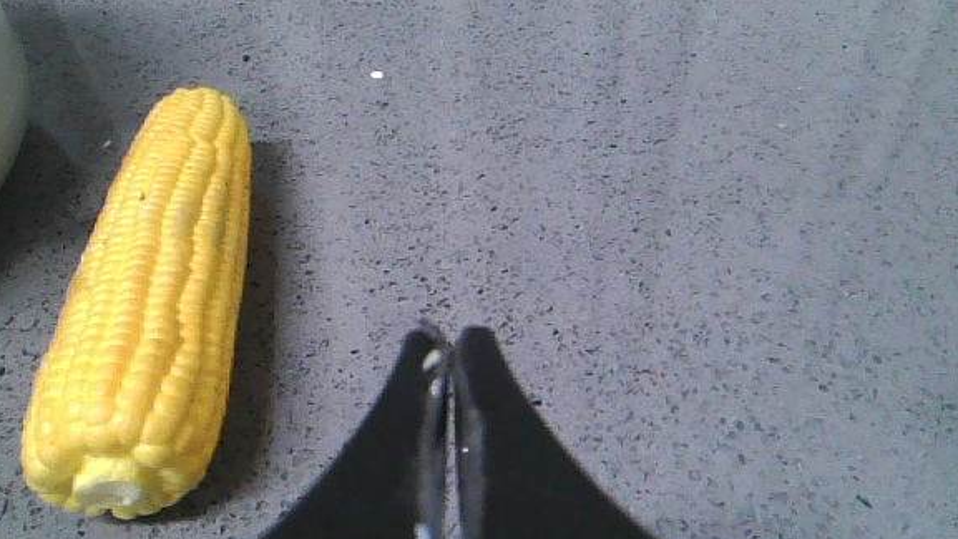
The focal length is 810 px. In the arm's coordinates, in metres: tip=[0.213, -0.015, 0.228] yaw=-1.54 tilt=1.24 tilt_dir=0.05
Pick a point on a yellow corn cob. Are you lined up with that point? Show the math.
Yellow corn cob: pixel (130, 390)
Spot straight below the gripper: below the picture
Offset right in the picture ≈ -0.083 m
Offset up in the picture ≈ 0.053 m
Picture right, in the arm's axes = (cos(yaw), sin(yaw)) = (cos(-1.54), sin(-1.54)) = (0.031, -1.000)
Picture up, in the arm's axes = (-sin(yaw), cos(yaw)) = (1.000, 0.031)
Move = offset right × picture right + offset up × picture up = -0.083 × (0.031, -1.000) + 0.053 × (1.000, 0.031) = (0.050, 0.085) m
Target = tip + move = (0.213, -0.015) + (0.050, 0.085) = (0.263, 0.070) m
Length of the move = √(0.050² + 0.085²) = 0.099 m
Lined up (within 0.02 m)? 0.099 ≥ 0.02, so no
